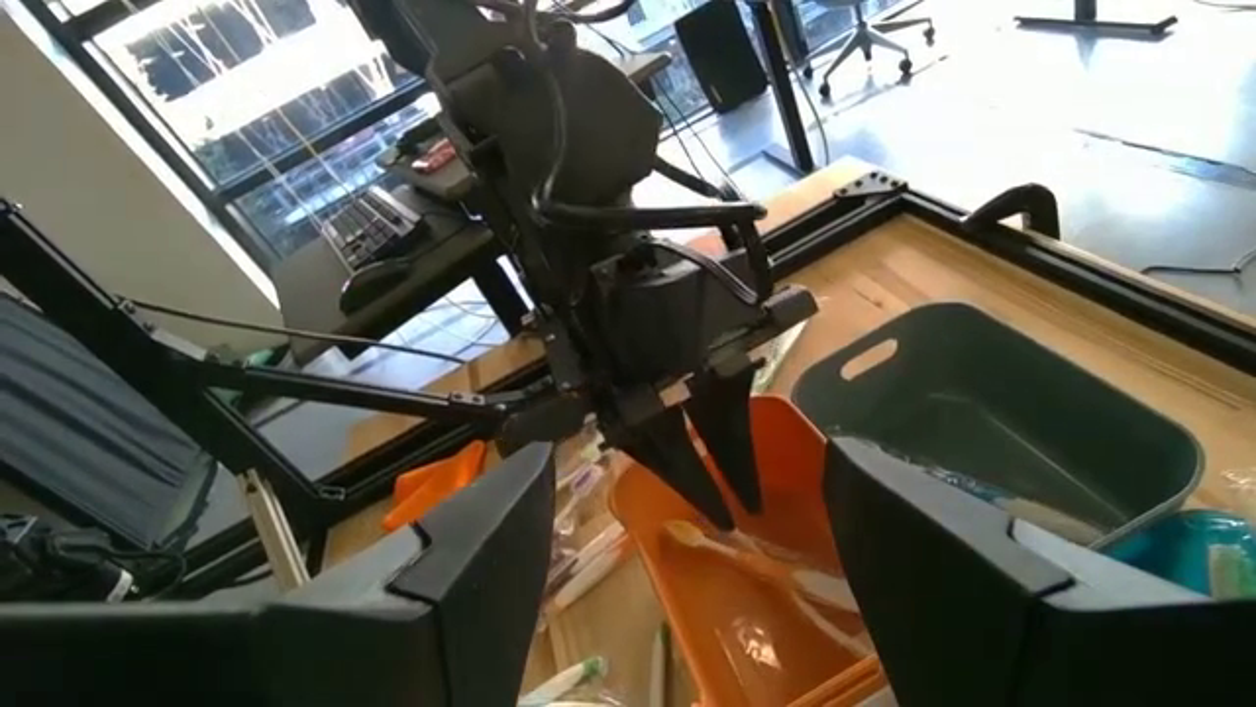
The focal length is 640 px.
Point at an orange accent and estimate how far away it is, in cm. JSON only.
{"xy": [434, 482], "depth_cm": 64.5}
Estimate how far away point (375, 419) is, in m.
0.805
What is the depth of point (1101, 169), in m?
1.947
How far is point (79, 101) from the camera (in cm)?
273.7
